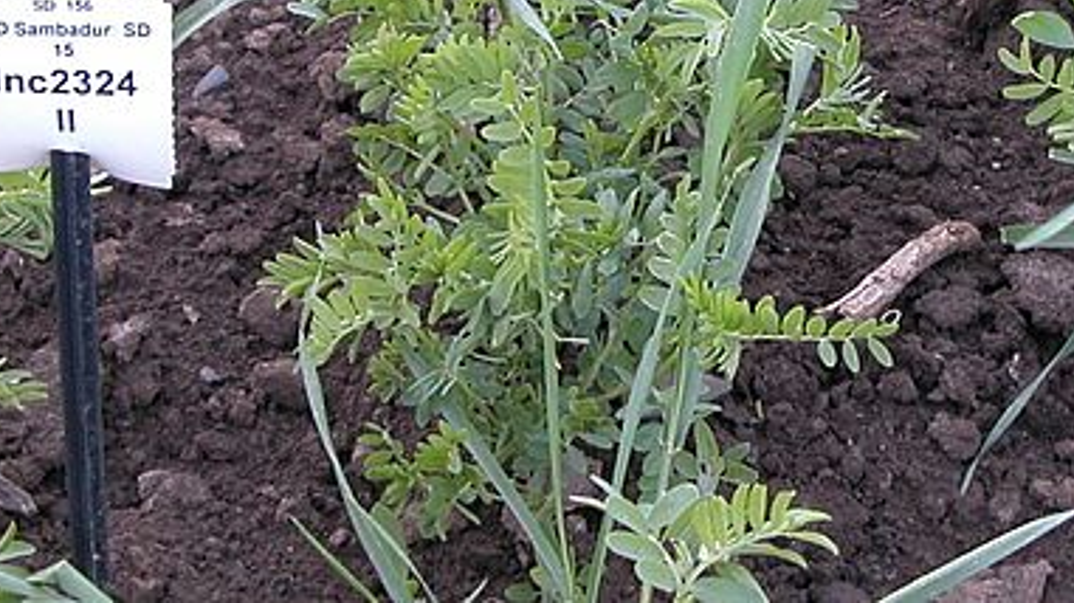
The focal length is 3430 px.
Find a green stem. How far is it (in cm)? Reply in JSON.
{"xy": [548, 345], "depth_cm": 113.9}
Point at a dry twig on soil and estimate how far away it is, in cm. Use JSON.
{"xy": [903, 269], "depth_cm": 136.5}
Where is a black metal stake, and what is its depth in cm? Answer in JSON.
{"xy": [77, 201], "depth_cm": 113.2}
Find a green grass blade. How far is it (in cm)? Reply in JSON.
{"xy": [745, 38], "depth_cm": 112.3}
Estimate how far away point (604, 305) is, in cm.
121.4
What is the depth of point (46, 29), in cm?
111.7
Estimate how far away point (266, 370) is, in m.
1.331
